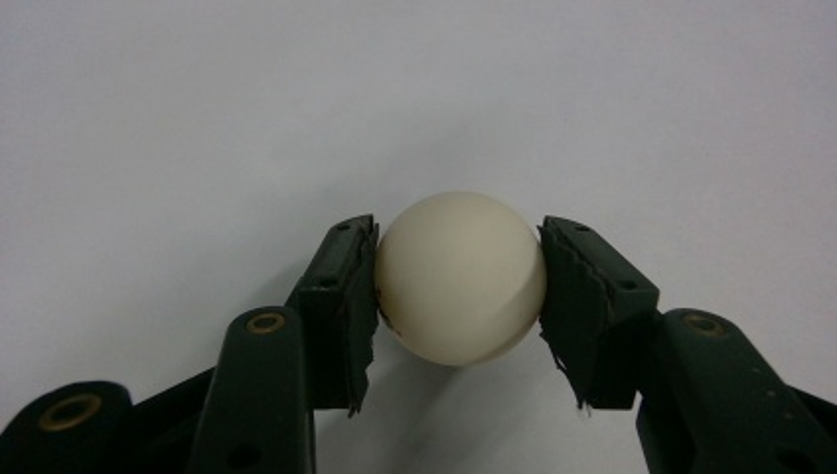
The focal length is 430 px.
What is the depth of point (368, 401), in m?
0.119
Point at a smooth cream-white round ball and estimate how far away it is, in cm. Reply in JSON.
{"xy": [460, 271], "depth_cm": 7.6}
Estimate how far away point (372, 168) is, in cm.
14.7
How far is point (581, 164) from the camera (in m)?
0.152
